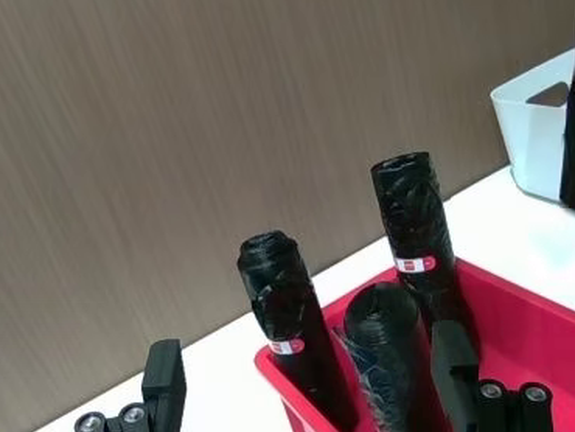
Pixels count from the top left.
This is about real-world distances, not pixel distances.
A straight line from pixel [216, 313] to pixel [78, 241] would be 0.157 metres long.
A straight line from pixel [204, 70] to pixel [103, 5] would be 0.105 metres long.
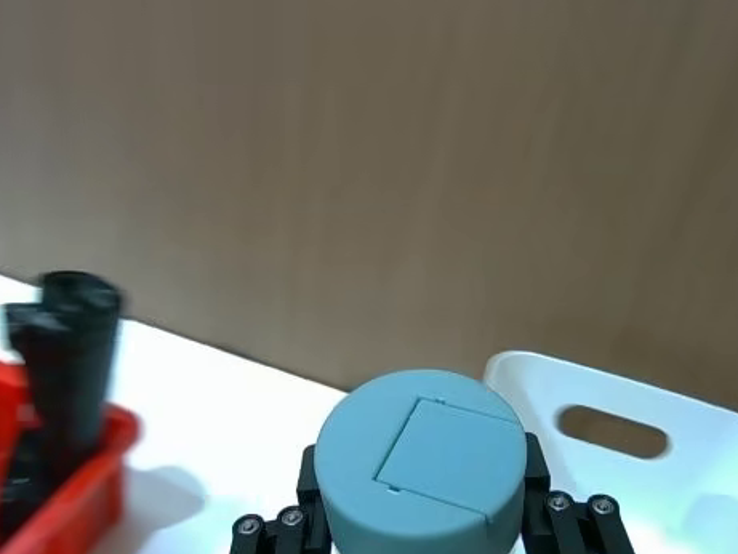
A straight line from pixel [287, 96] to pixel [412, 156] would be 0.096 metres long.
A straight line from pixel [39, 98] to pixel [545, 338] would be 0.433 metres long.
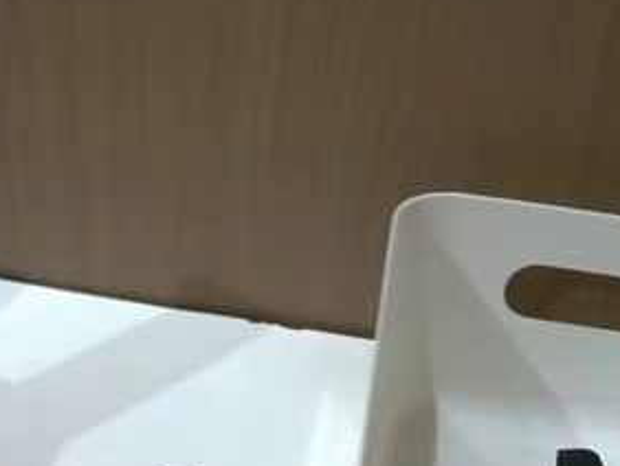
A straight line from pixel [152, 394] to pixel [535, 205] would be 0.202 metres long.
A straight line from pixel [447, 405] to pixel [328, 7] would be 0.200 metres long.
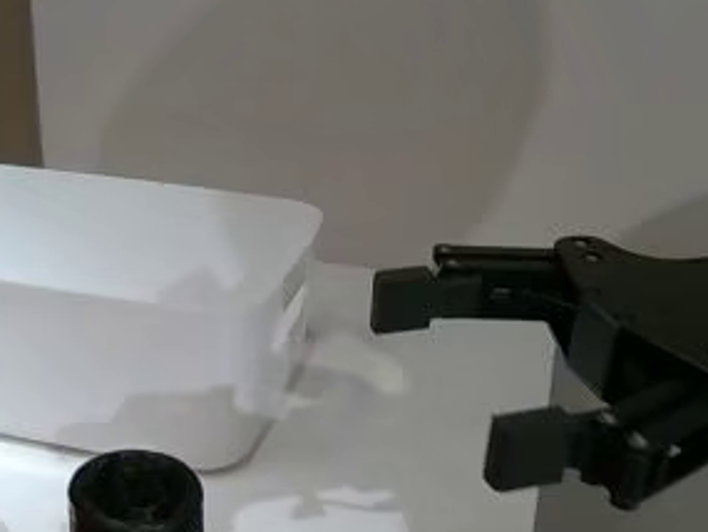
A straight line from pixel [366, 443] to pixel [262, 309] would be 0.133 metres long.
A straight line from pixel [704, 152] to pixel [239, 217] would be 0.365 metres long.
